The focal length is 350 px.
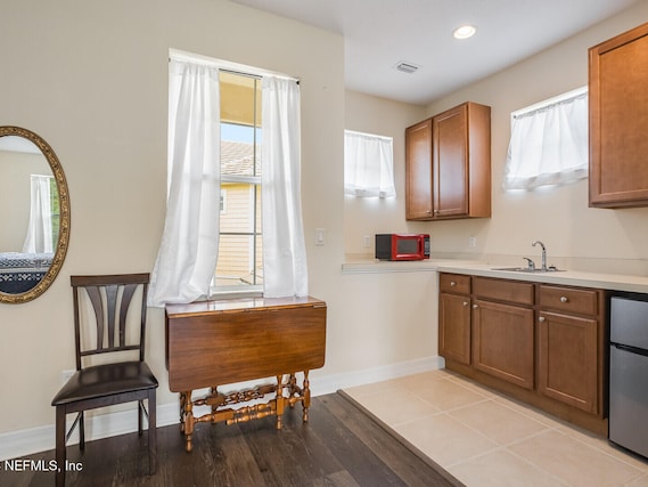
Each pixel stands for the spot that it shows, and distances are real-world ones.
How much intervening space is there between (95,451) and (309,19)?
3.09m

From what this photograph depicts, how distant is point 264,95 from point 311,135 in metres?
0.43

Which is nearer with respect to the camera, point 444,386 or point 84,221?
point 84,221

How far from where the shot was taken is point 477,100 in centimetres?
358

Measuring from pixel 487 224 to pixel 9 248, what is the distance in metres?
3.68

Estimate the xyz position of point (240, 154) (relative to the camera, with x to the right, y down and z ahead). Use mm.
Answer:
(-603, -644, 2565)

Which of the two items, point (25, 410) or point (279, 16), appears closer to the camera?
point (25, 410)

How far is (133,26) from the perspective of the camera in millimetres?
2154

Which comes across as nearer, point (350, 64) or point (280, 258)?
point (280, 258)

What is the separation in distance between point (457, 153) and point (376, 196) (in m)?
0.92

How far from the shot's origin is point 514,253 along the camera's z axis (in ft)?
10.6

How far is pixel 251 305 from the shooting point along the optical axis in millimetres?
2179

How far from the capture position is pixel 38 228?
77.2 inches

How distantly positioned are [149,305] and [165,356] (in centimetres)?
33

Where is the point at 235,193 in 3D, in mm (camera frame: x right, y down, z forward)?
(-646, -365, 2573)

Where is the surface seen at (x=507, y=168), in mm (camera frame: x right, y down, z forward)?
(1679, -690, 3249)

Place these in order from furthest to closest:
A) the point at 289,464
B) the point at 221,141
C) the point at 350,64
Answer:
the point at 350,64
the point at 221,141
the point at 289,464

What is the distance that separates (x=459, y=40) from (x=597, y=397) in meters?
2.67

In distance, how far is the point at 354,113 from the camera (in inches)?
149

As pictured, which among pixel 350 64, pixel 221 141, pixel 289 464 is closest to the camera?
pixel 289 464

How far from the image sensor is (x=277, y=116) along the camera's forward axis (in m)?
2.51

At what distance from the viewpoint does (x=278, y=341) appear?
213 cm

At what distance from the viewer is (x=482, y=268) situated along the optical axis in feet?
9.33
